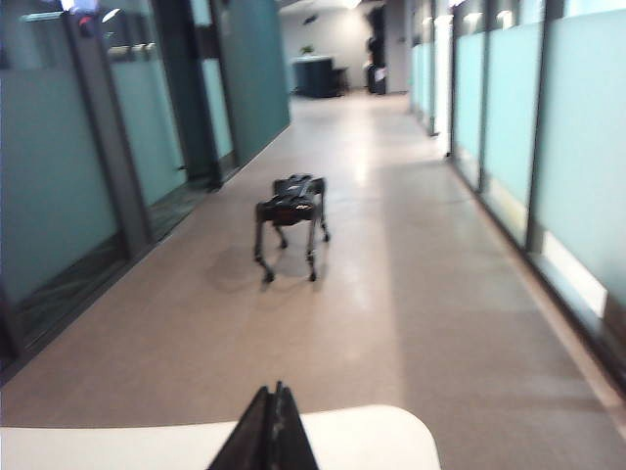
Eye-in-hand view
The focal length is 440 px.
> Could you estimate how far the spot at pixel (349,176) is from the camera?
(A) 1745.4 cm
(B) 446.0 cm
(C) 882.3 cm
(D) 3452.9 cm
(B) 446.0 cm
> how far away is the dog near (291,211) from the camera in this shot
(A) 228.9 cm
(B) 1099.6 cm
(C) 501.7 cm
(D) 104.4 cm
(A) 228.9 cm
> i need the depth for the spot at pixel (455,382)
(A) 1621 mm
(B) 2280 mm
(A) 1621 mm
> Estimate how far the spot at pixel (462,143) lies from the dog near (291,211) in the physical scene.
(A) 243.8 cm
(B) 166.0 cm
(A) 243.8 cm
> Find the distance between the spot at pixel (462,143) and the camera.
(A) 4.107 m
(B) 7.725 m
(A) 4.107 m
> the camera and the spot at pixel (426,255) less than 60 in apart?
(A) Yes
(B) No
(B) No
